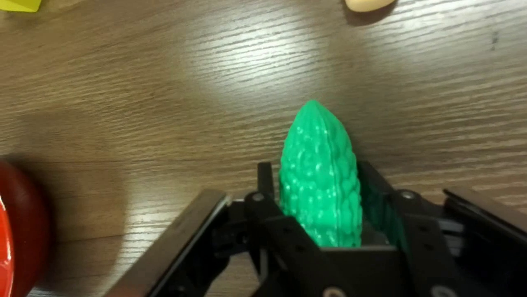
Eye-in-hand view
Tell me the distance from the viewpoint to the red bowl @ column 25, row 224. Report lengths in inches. 8.3 inches
